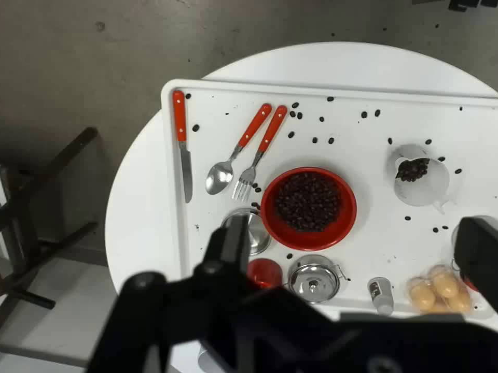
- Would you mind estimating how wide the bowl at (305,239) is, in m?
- approximately 0.165m
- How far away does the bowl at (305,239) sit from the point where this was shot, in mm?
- approximately 696mm
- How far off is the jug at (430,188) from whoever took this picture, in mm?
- approximately 674mm
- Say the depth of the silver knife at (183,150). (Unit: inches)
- approximately 26.8in
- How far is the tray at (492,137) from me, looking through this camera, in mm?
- approximately 630mm
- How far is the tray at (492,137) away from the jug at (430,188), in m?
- approximately 0.127m
